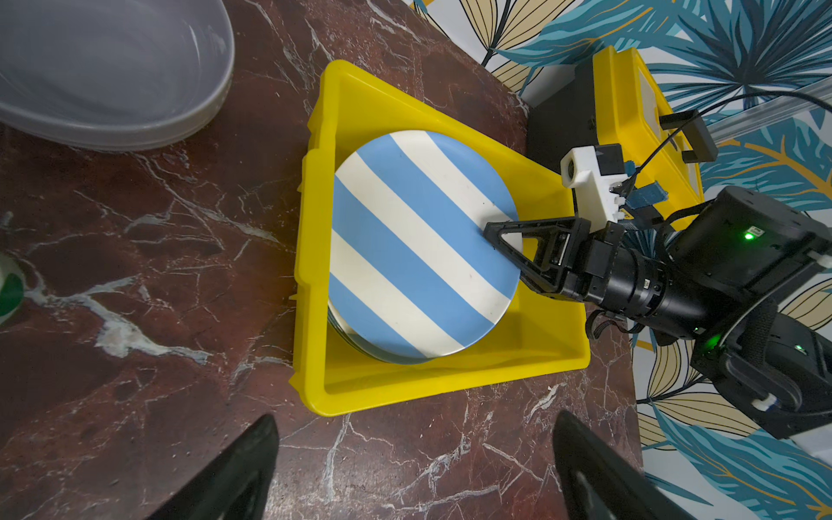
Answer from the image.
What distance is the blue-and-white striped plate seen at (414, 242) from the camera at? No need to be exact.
281 mm

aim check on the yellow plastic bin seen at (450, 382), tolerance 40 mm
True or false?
False

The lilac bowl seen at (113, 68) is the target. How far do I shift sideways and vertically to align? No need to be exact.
Left by 228 mm, up by 110 mm

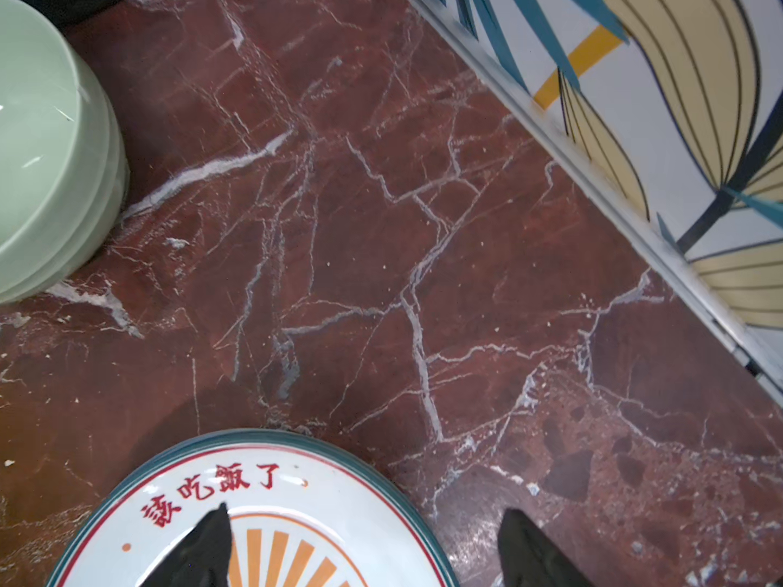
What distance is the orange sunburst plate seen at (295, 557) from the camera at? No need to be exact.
183 mm

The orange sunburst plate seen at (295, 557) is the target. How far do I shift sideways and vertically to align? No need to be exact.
Left by 31 mm, down by 95 mm

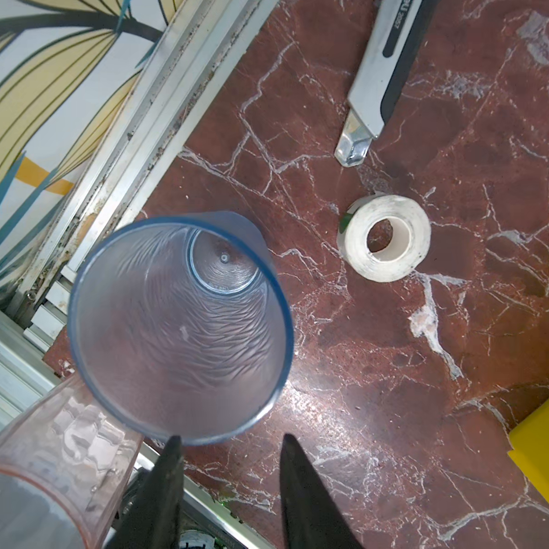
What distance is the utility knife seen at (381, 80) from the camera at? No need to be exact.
191 mm

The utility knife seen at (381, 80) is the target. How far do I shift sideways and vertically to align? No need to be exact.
Right by 96 mm, up by 102 mm

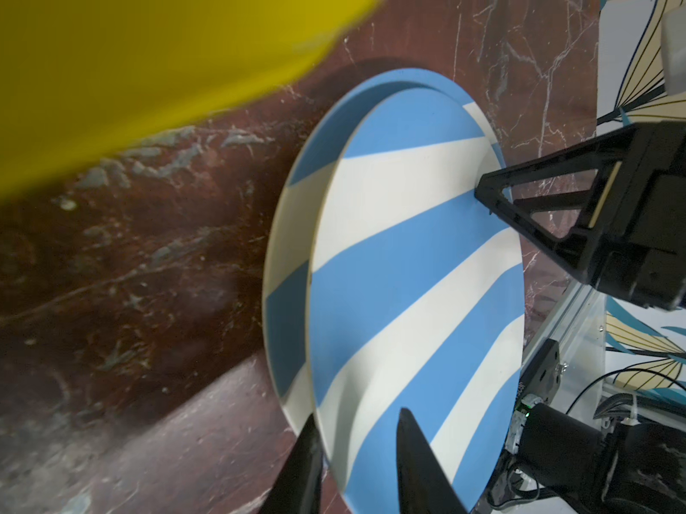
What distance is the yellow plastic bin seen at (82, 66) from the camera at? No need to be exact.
74 mm

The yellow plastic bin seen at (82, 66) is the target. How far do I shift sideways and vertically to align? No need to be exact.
Left by 70 mm, up by 95 mm

